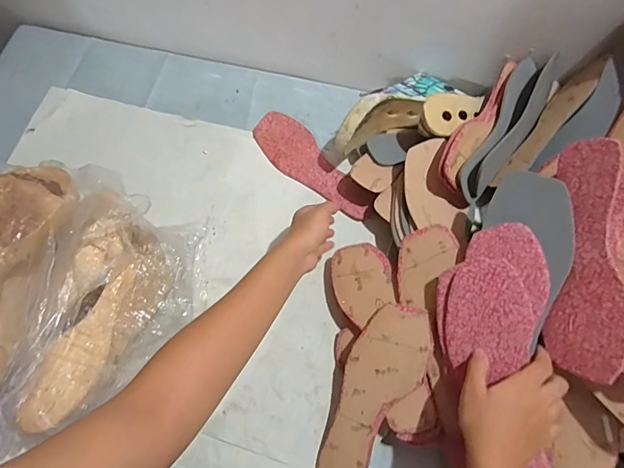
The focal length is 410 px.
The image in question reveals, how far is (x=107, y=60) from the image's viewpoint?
711mm

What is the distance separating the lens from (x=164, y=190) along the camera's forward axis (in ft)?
2.10

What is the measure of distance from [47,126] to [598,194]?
76.3 cm

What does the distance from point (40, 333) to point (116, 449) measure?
0.737 ft

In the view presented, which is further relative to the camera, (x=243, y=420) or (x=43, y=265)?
(x=243, y=420)

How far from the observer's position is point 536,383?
0.43 m

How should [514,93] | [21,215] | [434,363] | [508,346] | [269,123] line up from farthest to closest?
1. [269,123]
2. [514,93]
3. [434,363]
4. [508,346]
5. [21,215]

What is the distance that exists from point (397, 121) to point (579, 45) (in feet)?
0.85

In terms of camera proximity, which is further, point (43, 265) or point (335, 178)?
point (335, 178)

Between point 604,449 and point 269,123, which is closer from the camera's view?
point 604,449

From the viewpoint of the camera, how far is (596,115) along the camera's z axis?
527 mm

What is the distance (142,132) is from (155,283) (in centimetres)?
31.2

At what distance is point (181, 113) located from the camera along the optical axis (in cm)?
69.0

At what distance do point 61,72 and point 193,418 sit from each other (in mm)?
657

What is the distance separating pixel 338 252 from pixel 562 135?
0.32 meters

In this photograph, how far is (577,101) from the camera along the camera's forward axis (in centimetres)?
56.3

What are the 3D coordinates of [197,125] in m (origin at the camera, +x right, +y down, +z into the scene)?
(-0.196, -0.184, 0.687)

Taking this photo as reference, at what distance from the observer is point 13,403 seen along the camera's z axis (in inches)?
15.85

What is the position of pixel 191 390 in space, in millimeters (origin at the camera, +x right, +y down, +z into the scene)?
(-107, 138, 357)

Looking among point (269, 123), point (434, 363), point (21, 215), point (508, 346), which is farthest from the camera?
point (269, 123)

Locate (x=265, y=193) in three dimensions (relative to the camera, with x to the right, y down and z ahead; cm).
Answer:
(-7.3, -6.2, 63.2)

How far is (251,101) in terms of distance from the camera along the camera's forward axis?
2.350ft

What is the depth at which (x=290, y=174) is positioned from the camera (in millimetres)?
659
